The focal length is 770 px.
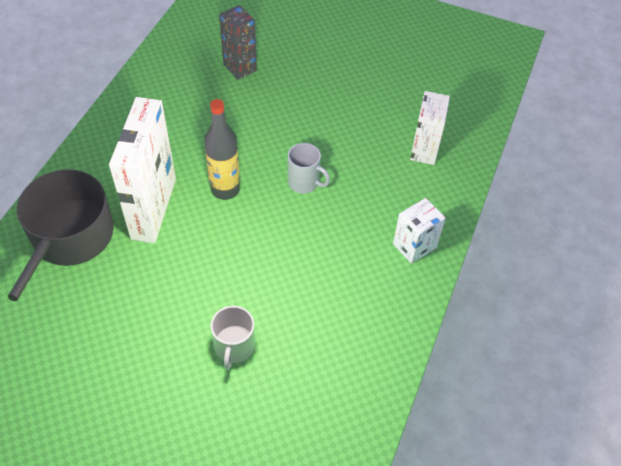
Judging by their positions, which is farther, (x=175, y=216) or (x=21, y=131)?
(x=21, y=131)

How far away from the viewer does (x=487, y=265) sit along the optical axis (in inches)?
104.05

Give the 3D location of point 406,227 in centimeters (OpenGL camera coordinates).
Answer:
(21.9, 1.2, -176.8)

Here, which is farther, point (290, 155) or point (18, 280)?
point (290, 155)

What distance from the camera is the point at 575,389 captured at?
7.853ft

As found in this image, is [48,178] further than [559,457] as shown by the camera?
No

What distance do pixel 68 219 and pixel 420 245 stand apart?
0.850 m

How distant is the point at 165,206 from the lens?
1892 mm

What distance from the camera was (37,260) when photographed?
1.667 metres

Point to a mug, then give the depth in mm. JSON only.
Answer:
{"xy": [233, 331], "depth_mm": 1716}

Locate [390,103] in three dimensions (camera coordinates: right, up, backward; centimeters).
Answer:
(22.1, 35.8, -213.0)

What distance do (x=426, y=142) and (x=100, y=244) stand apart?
0.837 metres

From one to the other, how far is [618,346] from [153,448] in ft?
5.256

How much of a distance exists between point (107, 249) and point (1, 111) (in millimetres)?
1441

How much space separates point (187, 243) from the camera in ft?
6.068

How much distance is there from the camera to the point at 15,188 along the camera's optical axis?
276.8 cm

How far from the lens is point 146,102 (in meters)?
1.718

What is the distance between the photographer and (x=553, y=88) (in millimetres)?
3134
